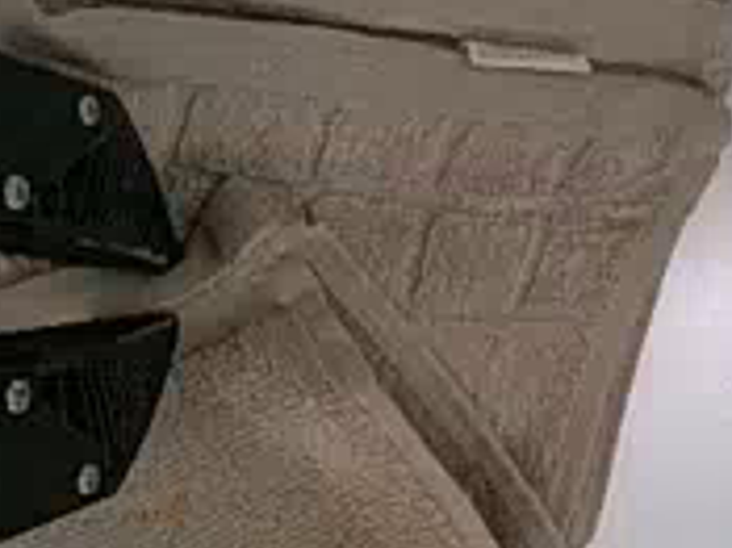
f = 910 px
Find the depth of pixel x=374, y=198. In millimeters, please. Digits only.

224

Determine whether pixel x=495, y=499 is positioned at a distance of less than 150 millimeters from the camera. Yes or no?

No

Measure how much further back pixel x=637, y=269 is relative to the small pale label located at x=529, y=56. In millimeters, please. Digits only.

39

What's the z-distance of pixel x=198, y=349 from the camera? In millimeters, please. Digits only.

211

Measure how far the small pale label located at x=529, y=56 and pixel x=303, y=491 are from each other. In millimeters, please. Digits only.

117

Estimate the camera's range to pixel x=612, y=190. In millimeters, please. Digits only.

237

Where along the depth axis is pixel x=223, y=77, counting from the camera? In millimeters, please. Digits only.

199

